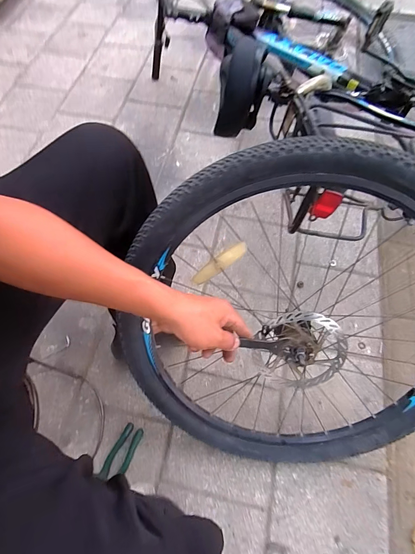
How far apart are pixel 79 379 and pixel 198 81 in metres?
1.245

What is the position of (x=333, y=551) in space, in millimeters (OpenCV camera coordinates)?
(255, 555, 626)

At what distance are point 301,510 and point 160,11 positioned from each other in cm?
153.5

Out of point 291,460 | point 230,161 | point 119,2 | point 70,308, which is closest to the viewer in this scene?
point 230,161

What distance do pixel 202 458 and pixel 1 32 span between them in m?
1.900

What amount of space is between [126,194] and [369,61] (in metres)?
1.436

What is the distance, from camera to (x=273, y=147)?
1.394ft

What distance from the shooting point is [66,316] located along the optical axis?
853 mm

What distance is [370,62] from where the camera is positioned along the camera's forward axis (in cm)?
136.5

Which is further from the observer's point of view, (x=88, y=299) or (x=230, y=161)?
(x=230, y=161)

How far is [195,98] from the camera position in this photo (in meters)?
1.256

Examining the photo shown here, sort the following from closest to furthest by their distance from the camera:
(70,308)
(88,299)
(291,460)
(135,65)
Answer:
(88,299)
(291,460)
(70,308)
(135,65)

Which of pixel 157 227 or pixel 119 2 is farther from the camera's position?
pixel 119 2

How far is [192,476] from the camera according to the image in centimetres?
69.2

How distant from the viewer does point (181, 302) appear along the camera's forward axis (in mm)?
406

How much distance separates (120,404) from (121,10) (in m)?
1.924

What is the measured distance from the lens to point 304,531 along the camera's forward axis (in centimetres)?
64.3

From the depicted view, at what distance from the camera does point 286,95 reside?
0.747m

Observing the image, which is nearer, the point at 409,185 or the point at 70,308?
the point at 409,185

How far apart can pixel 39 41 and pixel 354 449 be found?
1.962 meters

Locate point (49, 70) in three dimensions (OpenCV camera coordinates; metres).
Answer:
(-0.670, -0.875, 1.314)

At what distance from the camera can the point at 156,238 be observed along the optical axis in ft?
1.636

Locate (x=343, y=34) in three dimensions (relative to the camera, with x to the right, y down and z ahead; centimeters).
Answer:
(53.7, -95.6, 122.1)
